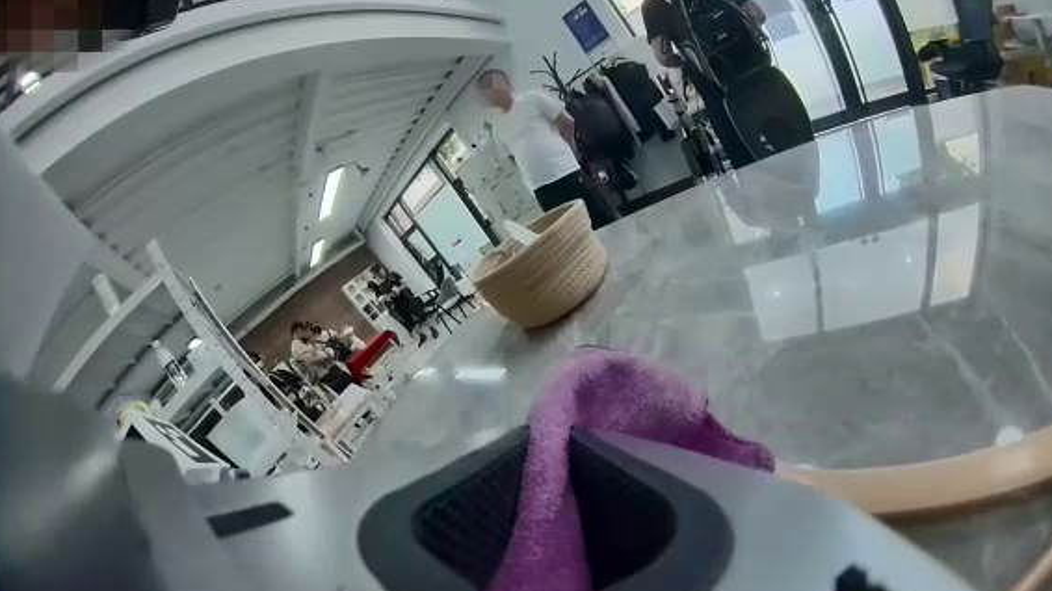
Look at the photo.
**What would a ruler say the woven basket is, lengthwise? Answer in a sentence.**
It measures roughly 15.0 centimetres.

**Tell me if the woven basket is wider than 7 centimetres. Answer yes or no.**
Yes

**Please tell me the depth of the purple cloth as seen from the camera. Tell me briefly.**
Depth: 11.3 centimetres.

